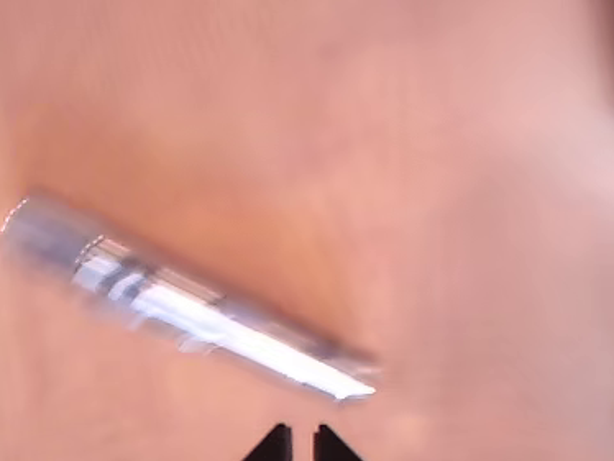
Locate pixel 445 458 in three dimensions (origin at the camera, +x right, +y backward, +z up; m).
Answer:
(0.046, -0.245, -0.076)

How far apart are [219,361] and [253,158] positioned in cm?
6.8

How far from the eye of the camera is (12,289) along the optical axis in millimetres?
210

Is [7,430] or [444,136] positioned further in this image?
[444,136]

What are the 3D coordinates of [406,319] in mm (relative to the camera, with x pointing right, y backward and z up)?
(34, -252, -30)

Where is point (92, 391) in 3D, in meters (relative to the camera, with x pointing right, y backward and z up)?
(-0.062, -0.211, -0.046)

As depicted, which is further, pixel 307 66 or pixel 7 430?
pixel 307 66

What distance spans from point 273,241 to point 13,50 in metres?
0.10

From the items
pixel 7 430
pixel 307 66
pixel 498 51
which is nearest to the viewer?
pixel 7 430

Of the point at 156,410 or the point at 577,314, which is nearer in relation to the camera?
the point at 156,410

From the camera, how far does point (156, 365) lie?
0.22m

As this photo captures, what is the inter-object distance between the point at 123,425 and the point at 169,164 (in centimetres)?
8.1

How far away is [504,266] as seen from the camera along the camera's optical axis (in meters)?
0.27

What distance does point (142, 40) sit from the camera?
0.24 metres

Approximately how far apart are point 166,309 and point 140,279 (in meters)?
0.01

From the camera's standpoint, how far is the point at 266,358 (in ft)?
0.74

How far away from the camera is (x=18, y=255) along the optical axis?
0.21m

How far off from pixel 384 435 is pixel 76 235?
116mm

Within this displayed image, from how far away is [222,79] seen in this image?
0.25 metres

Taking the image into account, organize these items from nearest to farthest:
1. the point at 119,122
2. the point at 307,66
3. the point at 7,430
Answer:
the point at 7,430 < the point at 119,122 < the point at 307,66

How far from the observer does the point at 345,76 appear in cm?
26.6

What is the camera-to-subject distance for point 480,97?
0.28 m

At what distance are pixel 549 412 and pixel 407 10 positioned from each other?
0.506 feet
